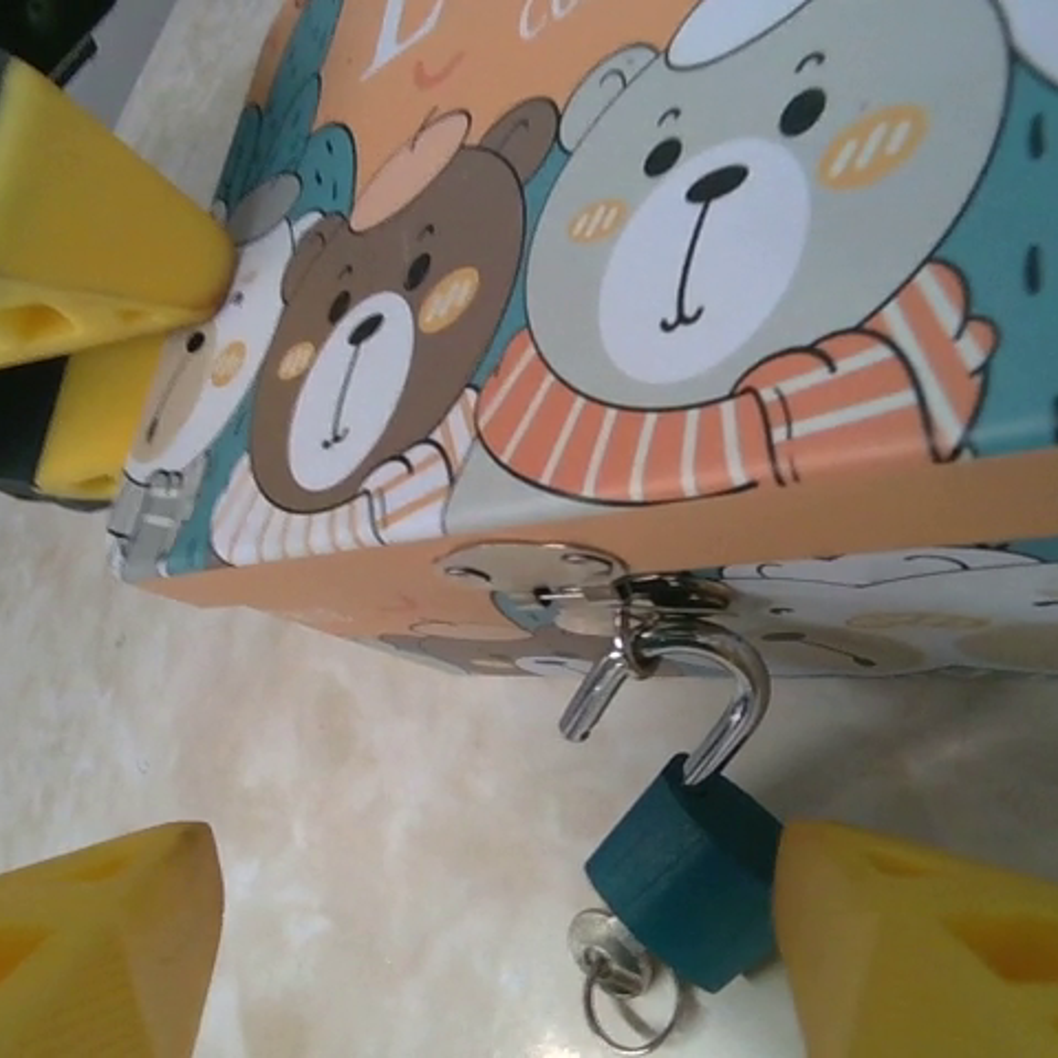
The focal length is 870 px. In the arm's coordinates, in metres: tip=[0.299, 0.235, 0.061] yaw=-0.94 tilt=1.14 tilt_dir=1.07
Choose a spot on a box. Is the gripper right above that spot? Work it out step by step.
Box: pixel (781, 331)
Going straight down, the gripper lands at: (637, 889)
Error right in the picture: about 0.050 m
Error up in the picture: about 0.029 m
Picture right, in the arm's axes = (cos(yaw), sin(yaw)) = (cos(-0.94), sin(-0.94)) = (0.590, -0.808)
Picture up, in the arm's axes = (-sin(yaw), cos(yaw)) = (0.808, 0.590)
Move = error right * picture right + error up * picture up = 0.050 * (0.590, -0.808) + 0.029 * (0.808, 0.590) = (0.053, -0.023) m
New position = tip + move = (0.299, 0.235) + (0.053, -0.023) = (0.352, 0.212) m
Length of the move = sqrt(0.053^2 + (-0.023)^2) = 0.058 m
Lined up (within 0.02 m)? 0.058 >= 0.02, so no
